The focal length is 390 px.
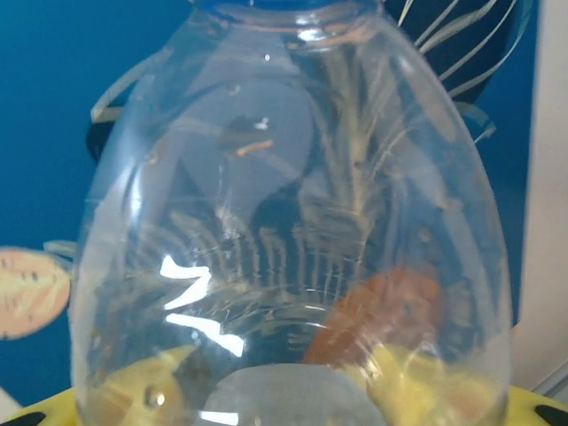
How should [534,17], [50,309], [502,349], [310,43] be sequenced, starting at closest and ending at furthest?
[50,309] → [310,43] → [534,17] → [502,349]

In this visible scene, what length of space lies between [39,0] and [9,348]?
0.169 meters

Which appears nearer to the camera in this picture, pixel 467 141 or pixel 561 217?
pixel 467 141

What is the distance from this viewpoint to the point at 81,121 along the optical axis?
0.181m

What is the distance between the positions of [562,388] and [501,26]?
483 mm

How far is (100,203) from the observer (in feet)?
0.643

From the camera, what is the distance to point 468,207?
0.310 meters

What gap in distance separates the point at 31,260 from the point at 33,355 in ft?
0.188

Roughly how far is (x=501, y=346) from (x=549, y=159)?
7.49 inches

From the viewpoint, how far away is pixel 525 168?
337 mm

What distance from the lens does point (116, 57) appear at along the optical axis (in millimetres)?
179

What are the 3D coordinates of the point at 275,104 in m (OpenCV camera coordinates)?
(-0.005, -0.063, 0.227)

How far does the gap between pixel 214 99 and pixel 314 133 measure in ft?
0.196

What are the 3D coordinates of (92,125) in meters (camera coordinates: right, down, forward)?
(-0.090, -0.041, 0.183)

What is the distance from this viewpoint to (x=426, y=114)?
0.266 m

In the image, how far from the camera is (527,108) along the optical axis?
30.8 centimetres

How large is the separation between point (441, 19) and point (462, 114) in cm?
6.9

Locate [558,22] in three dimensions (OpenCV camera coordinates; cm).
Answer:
(20.1, -13.9, 28.8)

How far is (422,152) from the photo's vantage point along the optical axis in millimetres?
270

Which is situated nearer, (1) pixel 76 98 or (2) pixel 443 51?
(1) pixel 76 98

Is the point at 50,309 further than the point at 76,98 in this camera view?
Yes

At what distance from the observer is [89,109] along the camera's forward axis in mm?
181

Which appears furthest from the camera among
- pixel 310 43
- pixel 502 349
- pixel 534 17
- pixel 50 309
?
pixel 502 349
